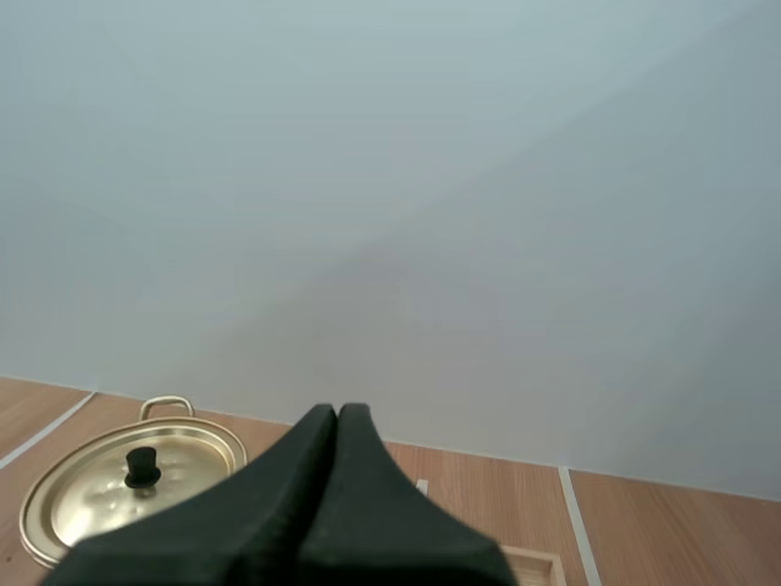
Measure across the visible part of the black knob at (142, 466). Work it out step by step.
Real size ≈ 3.2 cm
Endpoints: (142, 447), (142, 487)
Apparent size = 487 - 447 = 40 px
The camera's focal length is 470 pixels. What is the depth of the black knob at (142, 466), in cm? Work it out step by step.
Distance = focal length × real size / apparent size = 470 × 3.2 / 40 = 37.6 cm
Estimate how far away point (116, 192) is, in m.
0.518
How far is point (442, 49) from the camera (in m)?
0.420
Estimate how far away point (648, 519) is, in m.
0.498
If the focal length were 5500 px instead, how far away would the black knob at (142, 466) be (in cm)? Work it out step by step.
Distance = focal length × real size / apparent size = 5500 × 3.2 / 40 = 440.0 cm
